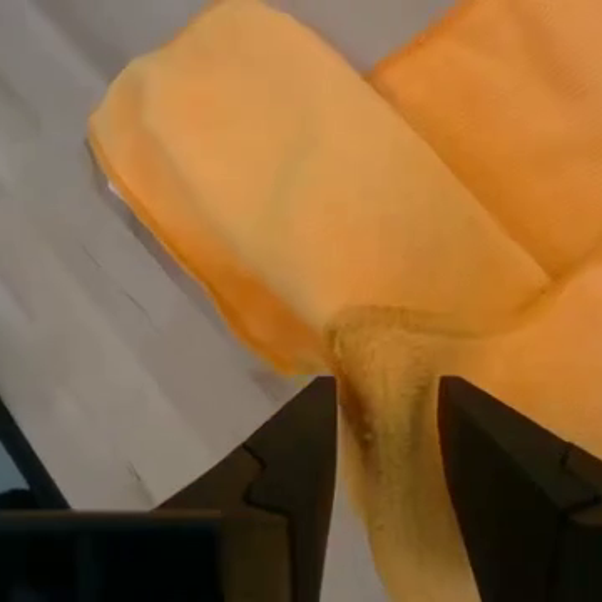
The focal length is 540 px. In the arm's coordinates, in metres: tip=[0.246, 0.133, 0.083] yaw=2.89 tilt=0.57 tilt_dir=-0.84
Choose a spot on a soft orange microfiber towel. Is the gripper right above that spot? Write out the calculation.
Soft orange microfiber towel: at (557, 226)
Going straight down, the gripper lands at: (475, 356)
Gap right in the image ≈ 0.018 m
Gap up in the image ≈ 0.042 m
Image right, in the arm's axes = (cos(yaw), sin(yaw)) = (cos(2.89), sin(2.89)) = (-0.969, 0.249)
Image up, in the arm's axes = (-sin(yaw), cos(yaw)) = (-0.249, -0.969)
Move = gap right × image right + gap up × image up = 0.018 × (-0.969, 0.249) + 0.042 × (-0.249, -0.969) = (-0.028, -0.036) m
Goal = tip + move = (0.246, 0.133) + (-0.028, -0.036) = (0.218, 0.097) m
Distance to move = √((-0.028)² + (-0.036)²) = 0.046 m
Lined up (within 0.02 m)? 0.046 ≥ 0.02, so no
